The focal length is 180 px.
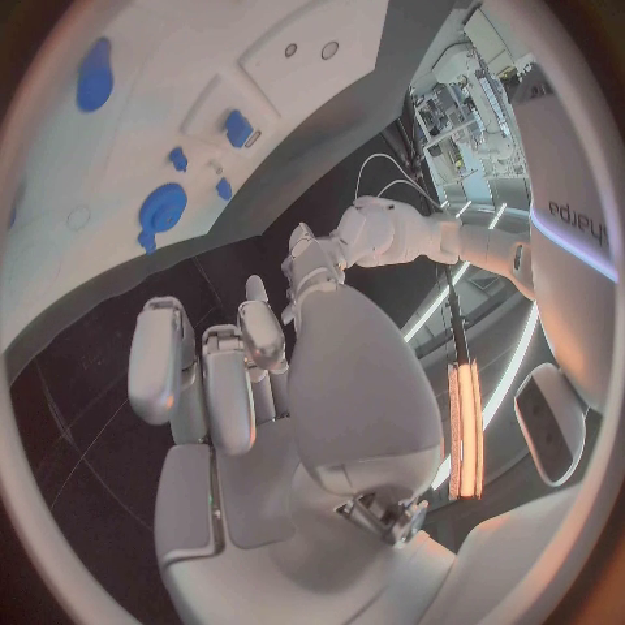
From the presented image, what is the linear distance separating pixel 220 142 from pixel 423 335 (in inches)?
159.10

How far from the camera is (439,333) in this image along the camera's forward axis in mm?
2992

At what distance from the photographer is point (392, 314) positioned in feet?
4.183

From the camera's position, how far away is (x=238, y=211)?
36.8 centimetres

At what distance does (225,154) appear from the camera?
6.80 inches

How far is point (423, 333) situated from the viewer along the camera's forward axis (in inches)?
127.61

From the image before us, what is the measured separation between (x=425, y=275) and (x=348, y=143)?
46.86 inches

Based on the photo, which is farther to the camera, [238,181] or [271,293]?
[271,293]

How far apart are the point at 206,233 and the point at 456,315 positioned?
82.3 centimetres

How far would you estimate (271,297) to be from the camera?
1.068 meters

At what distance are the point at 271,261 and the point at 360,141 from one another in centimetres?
70.2

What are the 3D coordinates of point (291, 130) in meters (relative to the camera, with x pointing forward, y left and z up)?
(0.219, 0.025, 0.227)

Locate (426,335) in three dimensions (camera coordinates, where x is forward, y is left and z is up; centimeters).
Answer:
(319.7, -250.8, -37.2)

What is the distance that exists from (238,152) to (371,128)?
0.462m

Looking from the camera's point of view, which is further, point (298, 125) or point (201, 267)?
point (201, 267)

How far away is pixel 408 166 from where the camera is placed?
1.772 feet

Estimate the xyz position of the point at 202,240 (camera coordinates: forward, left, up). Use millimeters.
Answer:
(337, 229, 129)

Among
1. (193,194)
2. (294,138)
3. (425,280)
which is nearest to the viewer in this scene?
(193,194)

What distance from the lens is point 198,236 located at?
0.305 meters

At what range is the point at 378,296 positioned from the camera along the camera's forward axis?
1.212 meters

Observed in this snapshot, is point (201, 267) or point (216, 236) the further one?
point (201, 267)

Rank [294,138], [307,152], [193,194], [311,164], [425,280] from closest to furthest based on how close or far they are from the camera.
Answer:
1. [193,194]
2. [294,138]
3. [307,152]
4. [311,164]
5. [425,280]

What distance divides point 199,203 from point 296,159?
22.4 cm
